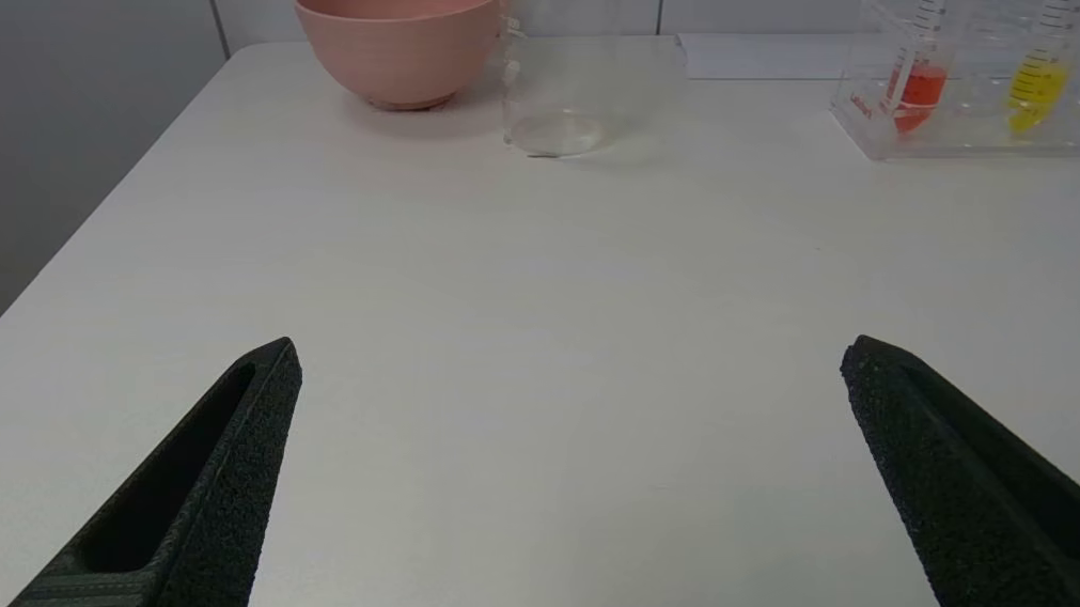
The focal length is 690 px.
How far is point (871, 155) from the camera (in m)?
0.43
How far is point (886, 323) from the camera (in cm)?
32.6
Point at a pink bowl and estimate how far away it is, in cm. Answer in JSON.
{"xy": [403, 49], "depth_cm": 45.1}
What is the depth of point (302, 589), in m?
0.24
